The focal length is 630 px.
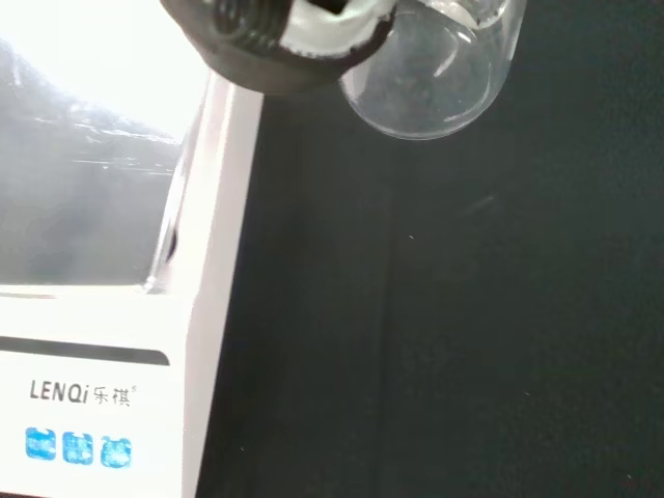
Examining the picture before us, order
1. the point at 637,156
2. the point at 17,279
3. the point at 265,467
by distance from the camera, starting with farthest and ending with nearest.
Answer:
the point at 637,156, the point at 265,467, the point at 17,279

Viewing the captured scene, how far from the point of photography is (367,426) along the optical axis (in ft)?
0.951

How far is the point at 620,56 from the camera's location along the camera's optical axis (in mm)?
359

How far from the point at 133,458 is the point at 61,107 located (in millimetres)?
153

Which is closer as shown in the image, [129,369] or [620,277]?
[129,369]

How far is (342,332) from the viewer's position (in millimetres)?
307

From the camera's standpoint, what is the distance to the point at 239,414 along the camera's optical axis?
0.966 feet

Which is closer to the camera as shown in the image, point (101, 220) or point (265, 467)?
point (101, 220)

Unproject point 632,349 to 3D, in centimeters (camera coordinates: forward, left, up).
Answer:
(29.8, -13.8, -4.6)

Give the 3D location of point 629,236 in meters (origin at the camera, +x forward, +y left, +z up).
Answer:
(0.319, -0.147, 0.007)

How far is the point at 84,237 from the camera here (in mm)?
253

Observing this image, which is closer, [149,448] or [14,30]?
[149,448]

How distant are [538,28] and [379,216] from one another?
15.1 cm

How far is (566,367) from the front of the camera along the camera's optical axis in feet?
0.972

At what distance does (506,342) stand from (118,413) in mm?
175

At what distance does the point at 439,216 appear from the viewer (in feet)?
1.074

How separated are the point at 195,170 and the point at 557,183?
0.186m

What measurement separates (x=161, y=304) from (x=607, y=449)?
0.664 ft

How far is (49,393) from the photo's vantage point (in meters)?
0.259

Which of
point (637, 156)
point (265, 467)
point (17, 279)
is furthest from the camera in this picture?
point (637, 156)

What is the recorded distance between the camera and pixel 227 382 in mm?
300

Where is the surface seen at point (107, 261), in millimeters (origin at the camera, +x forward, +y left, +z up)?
(248, 88, -5)

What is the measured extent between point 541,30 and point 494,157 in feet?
0.292
